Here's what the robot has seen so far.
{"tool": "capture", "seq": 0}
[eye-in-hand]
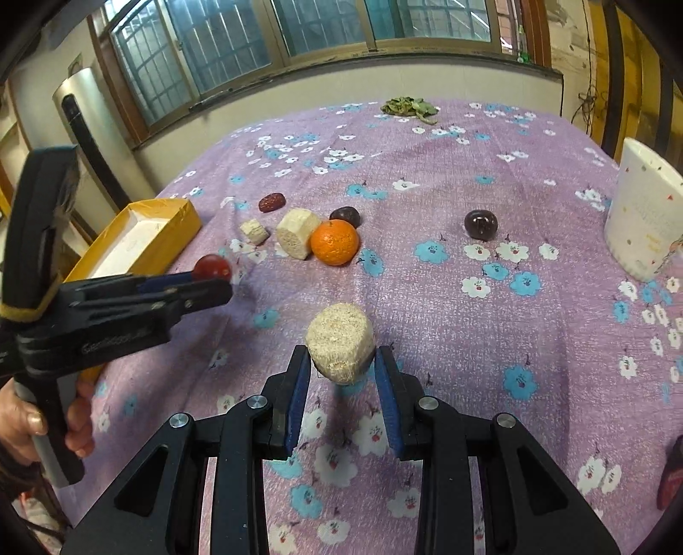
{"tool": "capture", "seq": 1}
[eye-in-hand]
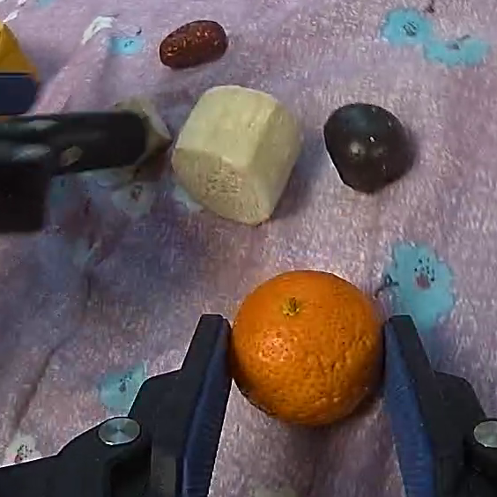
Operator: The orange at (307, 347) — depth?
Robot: 11 cm
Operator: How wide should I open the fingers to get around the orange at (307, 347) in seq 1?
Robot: 3 cm
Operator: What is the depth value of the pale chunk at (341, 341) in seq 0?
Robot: 11 cm
